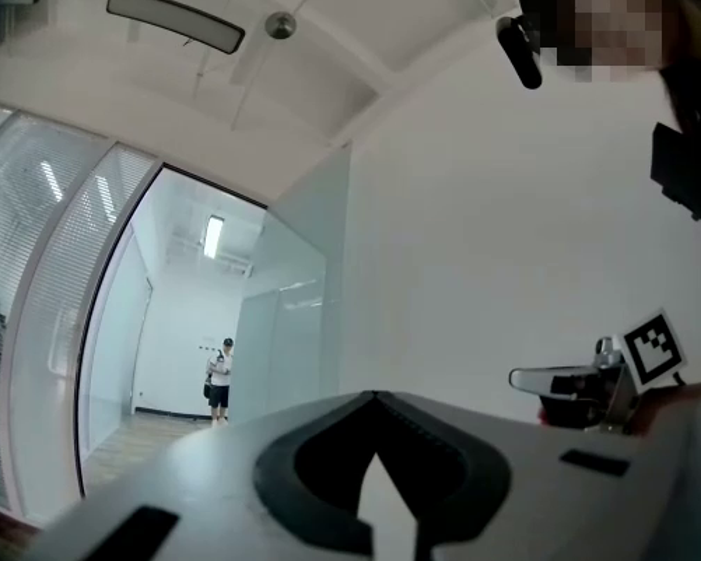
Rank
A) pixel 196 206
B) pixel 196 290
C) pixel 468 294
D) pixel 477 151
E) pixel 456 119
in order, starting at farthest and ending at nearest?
pixel 196 290
pixel 196 206
pixel 456 119
pixel 477 151
pixel 468 294

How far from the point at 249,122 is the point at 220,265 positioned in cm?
354.0

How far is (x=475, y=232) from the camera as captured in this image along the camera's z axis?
1.700 ft

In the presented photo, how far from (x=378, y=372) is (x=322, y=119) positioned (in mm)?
2731

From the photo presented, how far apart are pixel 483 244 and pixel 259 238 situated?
1.492 m

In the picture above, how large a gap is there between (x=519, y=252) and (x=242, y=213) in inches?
154.42

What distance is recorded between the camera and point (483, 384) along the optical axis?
0.385m

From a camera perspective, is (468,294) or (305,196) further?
(305,196)

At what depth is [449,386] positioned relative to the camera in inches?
17.39

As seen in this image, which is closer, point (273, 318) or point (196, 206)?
point (273, 318)

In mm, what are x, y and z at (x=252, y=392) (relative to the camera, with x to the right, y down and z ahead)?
(-499, 549, 942)

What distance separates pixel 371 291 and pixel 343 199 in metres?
0.458

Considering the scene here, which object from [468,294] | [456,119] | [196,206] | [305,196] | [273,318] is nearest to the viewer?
[468,294]

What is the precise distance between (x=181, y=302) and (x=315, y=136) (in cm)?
395.2

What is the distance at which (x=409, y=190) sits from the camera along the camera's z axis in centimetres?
78.2

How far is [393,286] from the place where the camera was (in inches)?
26.76

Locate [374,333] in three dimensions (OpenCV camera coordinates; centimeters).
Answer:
(7.6, 17.5, 67.4)

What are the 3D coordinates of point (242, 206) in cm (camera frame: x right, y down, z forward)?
(-180.8, -123.1, 329.3)

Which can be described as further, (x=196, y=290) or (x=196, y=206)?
(x=196, y=290)

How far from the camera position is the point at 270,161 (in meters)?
1.730

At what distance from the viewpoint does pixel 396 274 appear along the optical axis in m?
0.688

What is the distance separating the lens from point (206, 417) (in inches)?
135.07

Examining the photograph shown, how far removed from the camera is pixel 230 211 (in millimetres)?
3358
